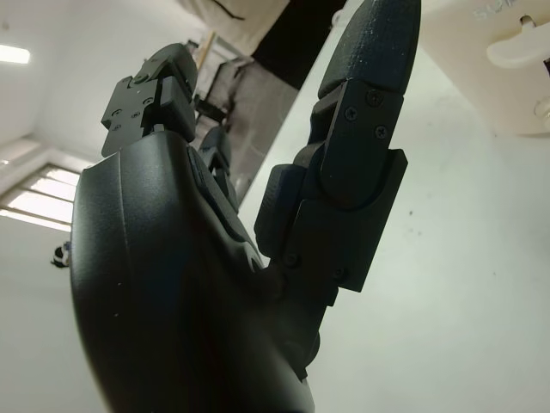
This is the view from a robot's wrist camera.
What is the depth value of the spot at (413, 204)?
28.8 cm
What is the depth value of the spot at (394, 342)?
25.5 cm
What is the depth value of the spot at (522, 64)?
12.3 cm
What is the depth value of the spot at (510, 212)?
20.9 cm
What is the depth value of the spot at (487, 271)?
20.9 cm
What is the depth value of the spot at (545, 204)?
19.0 cm
